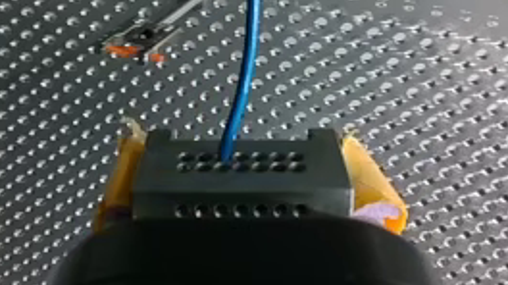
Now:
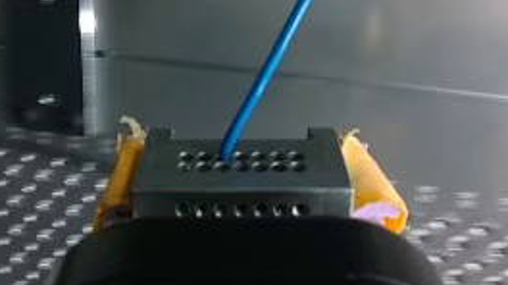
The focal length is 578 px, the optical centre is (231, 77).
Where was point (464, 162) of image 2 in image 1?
out of view
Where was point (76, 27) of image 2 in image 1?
out of view
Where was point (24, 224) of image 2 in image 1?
[12, 1]
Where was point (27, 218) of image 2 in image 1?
out of view
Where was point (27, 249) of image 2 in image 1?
[13, 22]
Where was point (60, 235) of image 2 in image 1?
[40, 12]
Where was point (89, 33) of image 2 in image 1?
out of view
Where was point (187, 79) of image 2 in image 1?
out of view
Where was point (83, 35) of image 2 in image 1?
out of view
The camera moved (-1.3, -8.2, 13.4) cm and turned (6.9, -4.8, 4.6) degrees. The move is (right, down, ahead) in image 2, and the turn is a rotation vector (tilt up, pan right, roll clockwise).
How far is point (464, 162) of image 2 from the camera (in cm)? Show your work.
Same point in image 1: out of view, so can't triangulate
Depth by eye: about 29.7 cm
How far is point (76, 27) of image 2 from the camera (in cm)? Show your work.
Same point in image 1: out of view, so can't triangulate
Depth by eye: about 32.6 cm
